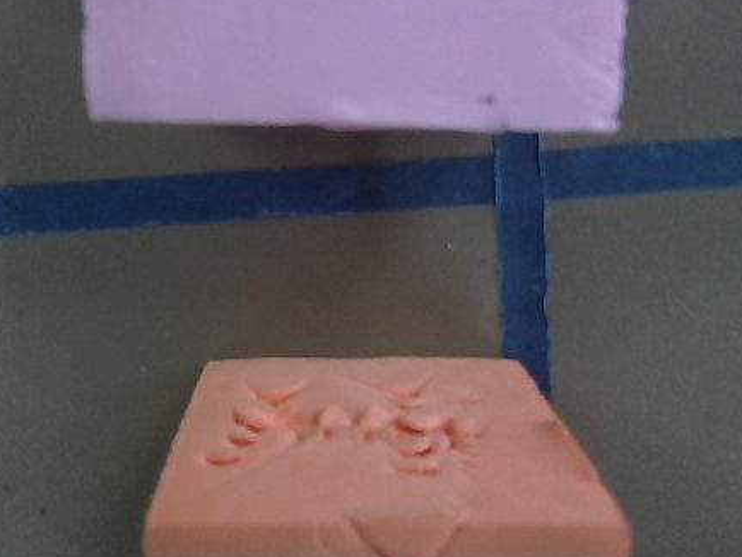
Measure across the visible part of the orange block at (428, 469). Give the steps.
Actual size ~ 6.1 cm
Edges: (164, 469), (594, 469)
Apparent size = 594 - 164 = 430 px
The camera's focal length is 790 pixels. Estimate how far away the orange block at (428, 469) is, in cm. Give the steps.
Depth = focal length * actual size / apparent size = 790 * 6.1 / 430 = 11.2 cm
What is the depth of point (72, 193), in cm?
15.3
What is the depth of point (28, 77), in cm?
15.0
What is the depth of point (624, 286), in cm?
15.7
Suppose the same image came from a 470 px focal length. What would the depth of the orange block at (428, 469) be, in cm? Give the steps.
Depth = focal length * actual size / apparent size = 470 * 6.1 / 430 = 6.7 cm
